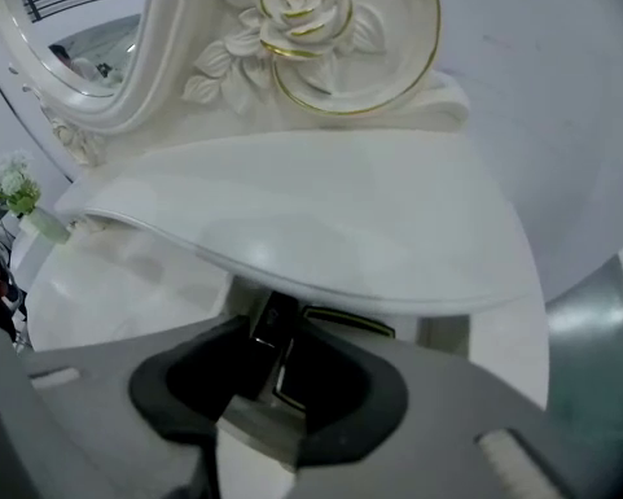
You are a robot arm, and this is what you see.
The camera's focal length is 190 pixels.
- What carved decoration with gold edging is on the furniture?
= A rose with leaves
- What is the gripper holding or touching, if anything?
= Apparently a small black object
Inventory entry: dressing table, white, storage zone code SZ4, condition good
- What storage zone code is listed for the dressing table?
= SZ4
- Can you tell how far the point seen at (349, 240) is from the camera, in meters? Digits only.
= 0.099
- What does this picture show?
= A gripper reaches toward dark items in an open compartment of an ornate white vanity table with a mirror and gold-trimmed floral carving.
